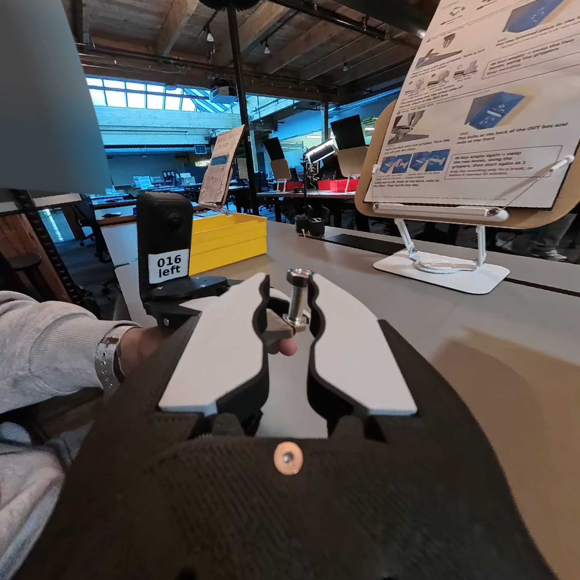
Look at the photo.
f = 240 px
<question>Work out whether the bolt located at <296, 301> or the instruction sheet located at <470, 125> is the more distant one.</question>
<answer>instruction sheet</answer>
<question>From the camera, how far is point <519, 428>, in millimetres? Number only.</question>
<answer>210</answer>
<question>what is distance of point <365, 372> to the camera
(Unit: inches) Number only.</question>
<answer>2.9</answer>
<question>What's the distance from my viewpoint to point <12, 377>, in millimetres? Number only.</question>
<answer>232</answer>
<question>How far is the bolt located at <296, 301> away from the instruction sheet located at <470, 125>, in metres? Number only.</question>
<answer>0.453</answer>
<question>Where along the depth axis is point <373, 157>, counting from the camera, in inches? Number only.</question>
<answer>20.3</answer>
